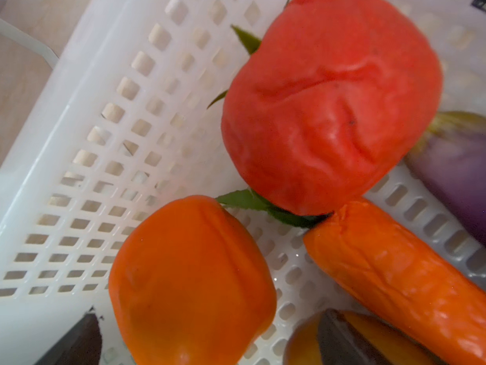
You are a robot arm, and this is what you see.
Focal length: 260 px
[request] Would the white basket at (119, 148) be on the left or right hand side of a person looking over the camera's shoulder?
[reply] left
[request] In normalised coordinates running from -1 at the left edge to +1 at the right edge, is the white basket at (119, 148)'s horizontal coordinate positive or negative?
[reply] negative
